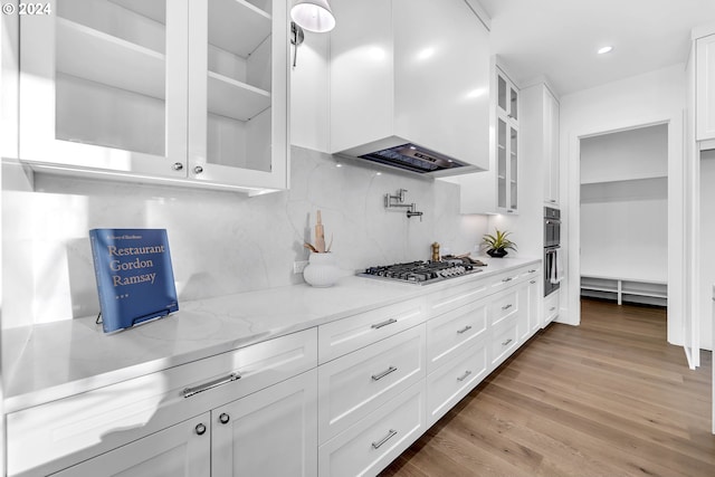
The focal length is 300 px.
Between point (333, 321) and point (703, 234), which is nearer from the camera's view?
point (333, 321)

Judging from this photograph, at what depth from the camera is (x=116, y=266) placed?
3.13 ft

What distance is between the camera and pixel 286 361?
1.00 meters

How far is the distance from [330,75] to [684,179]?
3730mm

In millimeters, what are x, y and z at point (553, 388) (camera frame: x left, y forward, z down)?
(-1494, 2314, 1140)

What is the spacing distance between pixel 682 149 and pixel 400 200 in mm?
3157

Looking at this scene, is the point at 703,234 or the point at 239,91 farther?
the point at 703,234

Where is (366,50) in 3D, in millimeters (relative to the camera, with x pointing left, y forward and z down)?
(-53, 1701, -1051)

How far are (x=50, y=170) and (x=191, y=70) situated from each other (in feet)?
1.80

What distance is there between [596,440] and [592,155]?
4640 millimetres

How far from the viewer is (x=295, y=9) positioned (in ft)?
4.33

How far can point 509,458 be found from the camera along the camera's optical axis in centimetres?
160

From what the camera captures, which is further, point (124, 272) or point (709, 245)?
point (709, 245)

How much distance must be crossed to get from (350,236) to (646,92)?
3.87m

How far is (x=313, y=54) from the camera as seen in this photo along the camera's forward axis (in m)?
1.84

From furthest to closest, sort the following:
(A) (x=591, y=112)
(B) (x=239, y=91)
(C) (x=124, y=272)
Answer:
(A) (x=591, y=112) > (B) (x=239, y=91) > (C) (x=124, y=272)

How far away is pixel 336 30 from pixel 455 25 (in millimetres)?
822

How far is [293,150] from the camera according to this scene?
1.72 meters

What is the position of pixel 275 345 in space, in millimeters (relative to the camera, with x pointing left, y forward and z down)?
(262, 969, 342)

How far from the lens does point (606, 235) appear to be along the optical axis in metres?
5.00

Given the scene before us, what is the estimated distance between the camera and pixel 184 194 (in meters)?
1.33

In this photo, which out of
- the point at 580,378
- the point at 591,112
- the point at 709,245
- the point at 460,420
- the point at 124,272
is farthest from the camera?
the point at 591,112

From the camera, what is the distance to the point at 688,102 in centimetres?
299
